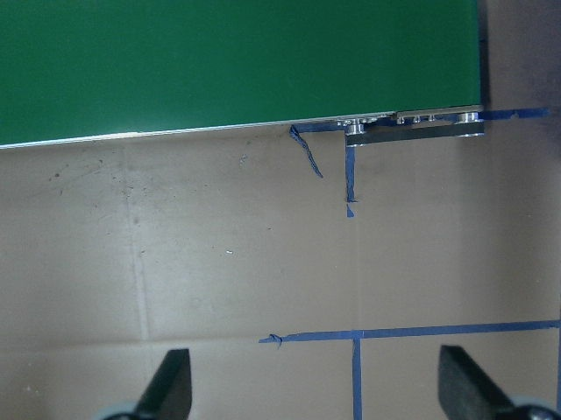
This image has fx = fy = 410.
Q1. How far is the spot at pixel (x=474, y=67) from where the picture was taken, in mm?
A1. Maybe 366 mm.

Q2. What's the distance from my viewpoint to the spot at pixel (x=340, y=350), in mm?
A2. Approximately 477 mm.

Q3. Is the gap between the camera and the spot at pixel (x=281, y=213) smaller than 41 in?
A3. yes

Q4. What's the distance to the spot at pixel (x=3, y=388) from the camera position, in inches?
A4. The depth is 19.4 in.

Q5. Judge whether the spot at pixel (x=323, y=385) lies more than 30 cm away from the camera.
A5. yes

